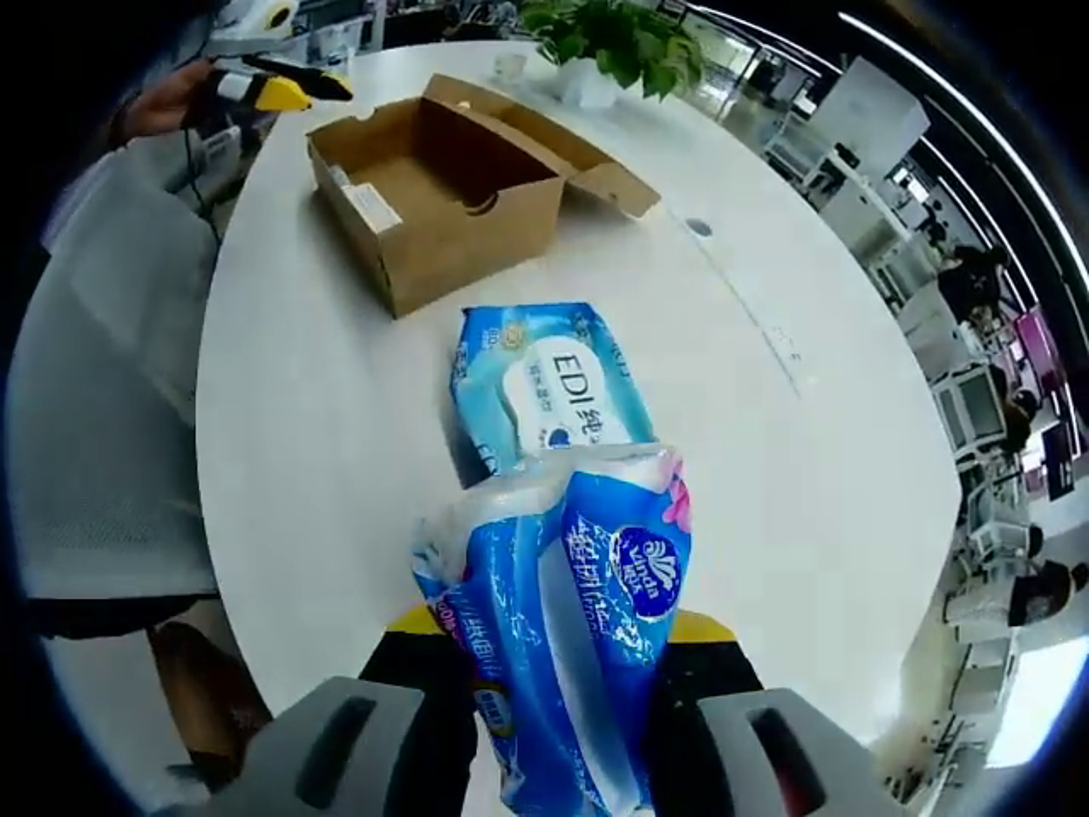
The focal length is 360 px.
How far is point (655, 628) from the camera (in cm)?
6.9
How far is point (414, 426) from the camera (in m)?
0.233
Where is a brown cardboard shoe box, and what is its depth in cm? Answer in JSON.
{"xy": [439, 186], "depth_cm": 32.0}
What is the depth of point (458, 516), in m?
0.086
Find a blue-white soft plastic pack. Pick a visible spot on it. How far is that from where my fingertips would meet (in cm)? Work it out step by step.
Where the fingertips would meet: at (590, 583), depth ≈ 12.8 cm
Blue-white soft plastic pack: at (541, 382), depth ≈ 22.2 cm
Ahead = object depth - fingertip depth = 22.2 - 12.8 = 9.4 cm
Right of the fingertips ≈ -2.3 cm
Down from the fingertips ≈ -8.9 cm
Distance = √(ahead² + right² + down²) = √(9.4² + (-2.3)² + (-8.9)²) = 13.1 cm
